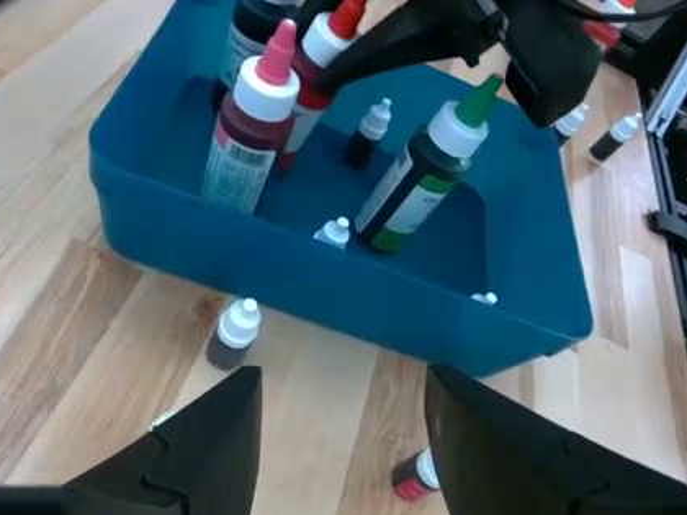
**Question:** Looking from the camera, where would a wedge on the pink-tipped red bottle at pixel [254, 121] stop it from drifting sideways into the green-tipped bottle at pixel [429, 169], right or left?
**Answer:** right

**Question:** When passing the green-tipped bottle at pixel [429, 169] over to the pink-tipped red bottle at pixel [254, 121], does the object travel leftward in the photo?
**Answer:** yes

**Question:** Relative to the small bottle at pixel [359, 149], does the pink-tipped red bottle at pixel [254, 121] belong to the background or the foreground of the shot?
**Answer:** the foreground

